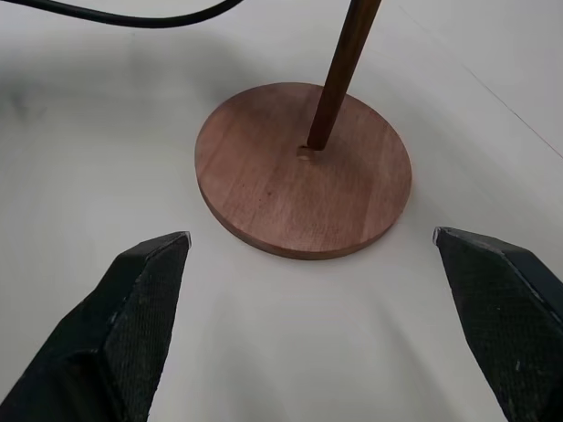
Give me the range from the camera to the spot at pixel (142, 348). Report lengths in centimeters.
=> Roughly 6.9 centimeters from the viewpoint.
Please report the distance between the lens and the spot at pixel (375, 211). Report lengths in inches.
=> 8.6 inches, roughly.
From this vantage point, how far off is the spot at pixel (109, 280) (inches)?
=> Maybe 2.7 inches.
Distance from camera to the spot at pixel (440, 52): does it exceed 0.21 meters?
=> yes
